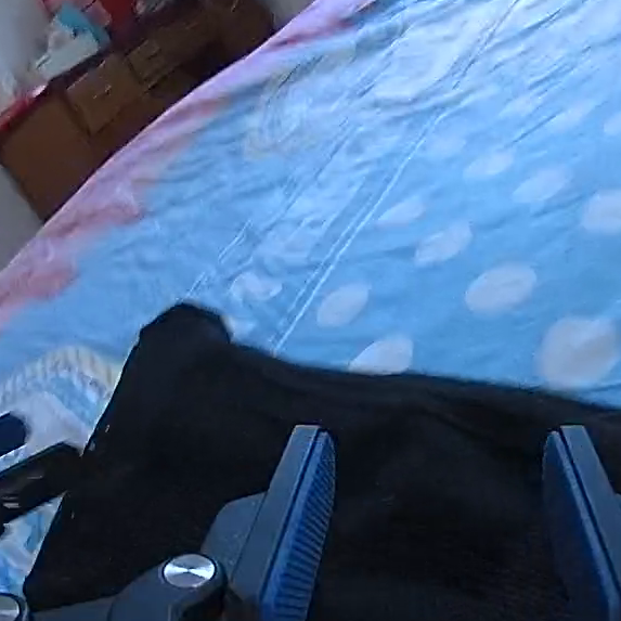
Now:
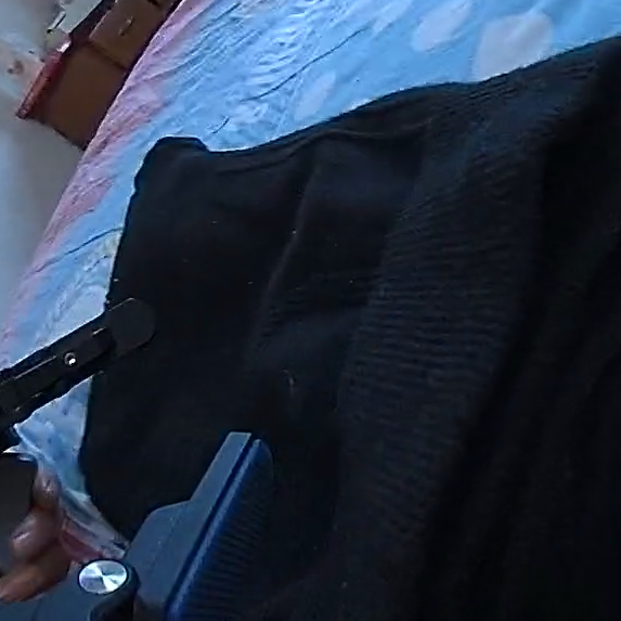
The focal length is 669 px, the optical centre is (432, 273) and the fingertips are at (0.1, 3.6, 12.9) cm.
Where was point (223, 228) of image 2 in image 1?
[261, 445]
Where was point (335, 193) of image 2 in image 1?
[442, 484]
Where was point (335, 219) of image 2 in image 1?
[438, 507]
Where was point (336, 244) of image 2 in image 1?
[435, 529]
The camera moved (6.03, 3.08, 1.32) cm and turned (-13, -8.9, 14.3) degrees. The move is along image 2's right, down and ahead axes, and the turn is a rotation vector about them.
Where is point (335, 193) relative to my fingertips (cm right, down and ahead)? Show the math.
Match in image 1: (442, 484)
Lens distortion: small
With the camera's turn undone = (442, 484) rotated by (13, 8.9, -14.3) degrees = (576, 308)
Parallax in x = 576 - 335 = 241 px
Pixels from centre = 576 - 432 = 144 px
Depth = (focal length * move right - pixels from centre * move ahead) / parallax = (669 * 6.03 - 144 * 1.32) / 241 = (4034.07 - 190.08) / 241 = 3843.99 / 241 = 16.0 cm
Right of the camera = (x - centre x) * depth / focal length = (335 - 432) * 16.0 / 669 = -2.3 cm
Down from the camera = (y - centre y) * depth / focal length = (193 - 273) * 16.0 / 669 = -1.9 cm
Offset = (right, down, depth) - fingertips = (-2.3, -1.9, 16.0) - (0.1, 3.6, 12.9) = (-2.4, -5.5, 3.1) cm
Would closing now pinch that exact spot? no
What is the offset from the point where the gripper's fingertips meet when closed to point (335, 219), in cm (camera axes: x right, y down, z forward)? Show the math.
Match in image 1: (438, 507)
Lens distortion: small
With the camera's turn undone = (438, 507) rotated by (13, 8.9, -14.3) degrees = (577, 330)
Parallax in x = 577 - 335 = 242 px
Pixels from centre = 577 - 432 = 145 px
Depth = (focal length * move right - pixels from centre * move ahead) / parallax = (669 * 6.03 - 145 * 1.32) / 242 = (4034.07 - 191.4) / 242 = 3842.67 / 242 = 15.9 cm
Right of the camera = (x - centre x) * depth / focal length = (335 - 432) * 15.9 / 669 = -2.3 cm
Down from the camera = (y - centre y) * depth / focal length = (219 - 273) * 15.9 / 669 = -1.3 cm
Offset = (right, down, depth) - fingertips = (-2.3, -1.3, 15.9) - (0.1, 3.6, 12.9) = (-2.4, -4.9, 3.0) cm
Would closing now pinch that exact spot? no
